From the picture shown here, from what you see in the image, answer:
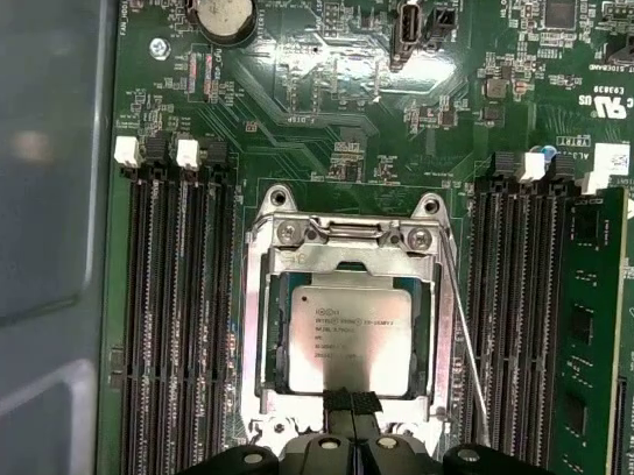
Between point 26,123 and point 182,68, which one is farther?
point 182,68

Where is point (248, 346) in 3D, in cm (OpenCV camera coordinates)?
(-2.5, 4.0, 16.9)

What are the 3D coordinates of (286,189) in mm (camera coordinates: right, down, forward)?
(-11, -18, 167)

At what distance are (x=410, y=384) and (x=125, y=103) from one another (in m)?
0.14

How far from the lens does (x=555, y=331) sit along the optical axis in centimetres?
16.6

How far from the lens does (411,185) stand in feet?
0.55

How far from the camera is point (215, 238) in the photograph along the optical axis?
16.7 centimetres

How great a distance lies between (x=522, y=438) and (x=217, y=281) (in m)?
0.13

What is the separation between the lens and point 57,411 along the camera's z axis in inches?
6.08

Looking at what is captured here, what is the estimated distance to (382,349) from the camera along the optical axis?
0.16 meters

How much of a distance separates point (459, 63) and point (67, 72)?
0.13 meters

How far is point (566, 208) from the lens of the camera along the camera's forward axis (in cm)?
16.2

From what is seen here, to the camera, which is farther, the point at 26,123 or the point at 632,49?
the point at 632,49

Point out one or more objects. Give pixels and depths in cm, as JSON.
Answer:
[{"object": "motherboard", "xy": [335, 73], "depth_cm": 16.7}, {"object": "cpu cover", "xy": [352, 262], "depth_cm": 16.4}, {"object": "locking lever", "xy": [463, 330], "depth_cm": 16.8}]

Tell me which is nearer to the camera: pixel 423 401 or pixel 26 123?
pixel 26 123

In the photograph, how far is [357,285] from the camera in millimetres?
163

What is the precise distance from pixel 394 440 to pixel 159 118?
0.438 ft

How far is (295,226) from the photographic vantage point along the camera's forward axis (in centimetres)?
16.3
